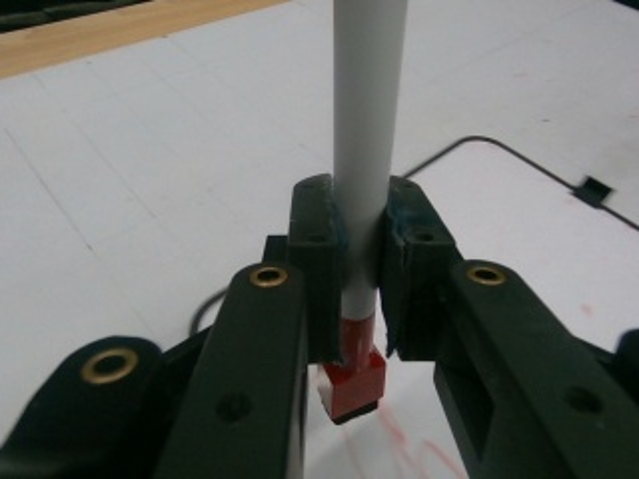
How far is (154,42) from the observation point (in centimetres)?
30.4

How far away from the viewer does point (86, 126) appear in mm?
242

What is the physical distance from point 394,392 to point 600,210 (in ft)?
0.51

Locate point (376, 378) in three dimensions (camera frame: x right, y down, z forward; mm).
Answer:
(14, 35, 110)

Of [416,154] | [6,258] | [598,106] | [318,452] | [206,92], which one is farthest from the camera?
[598,106]

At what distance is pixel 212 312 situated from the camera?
0.565 ft

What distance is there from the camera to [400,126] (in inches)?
10.39

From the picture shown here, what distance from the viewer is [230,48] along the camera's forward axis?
30.7 cm

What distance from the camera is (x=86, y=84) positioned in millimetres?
267

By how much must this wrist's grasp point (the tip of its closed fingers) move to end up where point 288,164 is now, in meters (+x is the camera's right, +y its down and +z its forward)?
(-0.024, -0.036, 0.126)

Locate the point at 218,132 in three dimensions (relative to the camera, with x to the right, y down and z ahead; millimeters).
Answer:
(-57, -60, 246)

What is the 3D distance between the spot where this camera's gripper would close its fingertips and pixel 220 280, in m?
0.09

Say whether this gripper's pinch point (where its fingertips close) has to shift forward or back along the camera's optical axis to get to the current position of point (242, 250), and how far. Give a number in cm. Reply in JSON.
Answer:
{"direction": "forward", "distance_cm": 8.7}

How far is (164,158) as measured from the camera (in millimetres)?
229

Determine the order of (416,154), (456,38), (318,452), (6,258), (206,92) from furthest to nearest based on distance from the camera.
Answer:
(456,38)
(206,92)
(416,154)
(6,258)
(318,452)

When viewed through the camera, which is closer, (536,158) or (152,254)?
(152,254)

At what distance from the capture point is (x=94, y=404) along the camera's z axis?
54mm

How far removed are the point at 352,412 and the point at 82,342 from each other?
0.11m

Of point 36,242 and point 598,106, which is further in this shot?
point 598,106

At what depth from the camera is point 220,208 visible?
21.0cm

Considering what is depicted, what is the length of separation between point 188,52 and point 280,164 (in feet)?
0.43

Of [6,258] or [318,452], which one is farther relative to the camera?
[6,258]

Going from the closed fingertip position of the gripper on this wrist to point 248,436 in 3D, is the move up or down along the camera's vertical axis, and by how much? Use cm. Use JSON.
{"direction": "down", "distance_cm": 2.6}

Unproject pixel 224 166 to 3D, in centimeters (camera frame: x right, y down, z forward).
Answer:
(-5.0, -3.8, 22.9)

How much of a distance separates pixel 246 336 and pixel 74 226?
0.551ft

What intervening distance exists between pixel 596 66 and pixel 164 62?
327 mm
